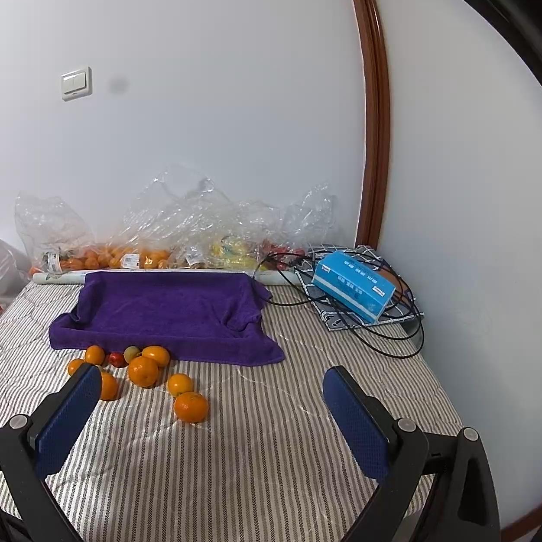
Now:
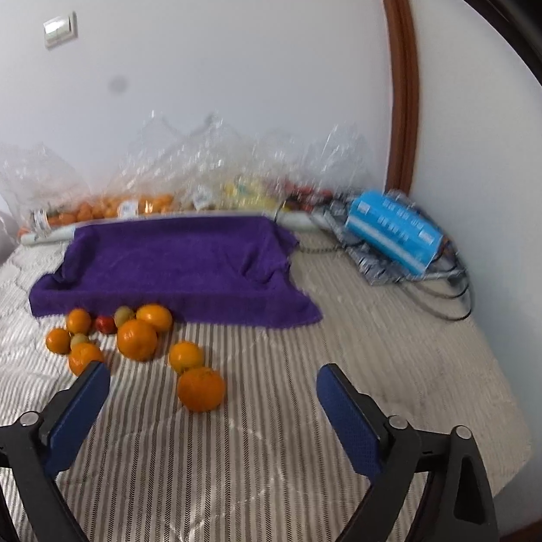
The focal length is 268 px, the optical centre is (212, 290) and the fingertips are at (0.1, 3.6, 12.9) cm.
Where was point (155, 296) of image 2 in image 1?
[155, 340]
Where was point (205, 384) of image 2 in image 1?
[194, 404]
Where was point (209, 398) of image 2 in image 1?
[197, 414]
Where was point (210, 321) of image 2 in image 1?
[198, 360]
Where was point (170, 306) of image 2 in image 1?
[168, 347]
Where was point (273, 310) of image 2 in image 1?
[245, 353]
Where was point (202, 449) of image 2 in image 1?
[191, 451]
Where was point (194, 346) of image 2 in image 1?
[186, 377]
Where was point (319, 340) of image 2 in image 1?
[281, 374]
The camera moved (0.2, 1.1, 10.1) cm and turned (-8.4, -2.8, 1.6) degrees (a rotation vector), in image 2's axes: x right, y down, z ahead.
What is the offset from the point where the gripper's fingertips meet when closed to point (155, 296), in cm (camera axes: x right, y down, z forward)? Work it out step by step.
Same point in image 1: (155, 340)
Lens distortion: too large to triangulate
Depth by eye ≈ 30.4 cm
Right of the camera ≈ -6.6 cm
Down from the camera ≈ 0.8 cm
From the fingertips = (right, down, depth) − fingertips = (-6.6, 0.8, 30.4) − (0.1, 3.6, 12.9) = (-6.7, -2.8, 17.5) cm
Between the fingers? no
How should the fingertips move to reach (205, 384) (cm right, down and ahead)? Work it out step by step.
Same point in image 1: (194, 404)
Lens distortion: too large to triangulate
Depth by eye ≈ 22.0 cm
Right of the camera ≈ -0.6 cm
Down from the camera ≈ 8.1 cm
From the fingertips = (right, down, depth) − fingertips = (-0.6, 8.1, 22.0) − (0.1, 3.6, 12.9) = (-0.7, 4.5, 9.1) cm
Between the fingers? no
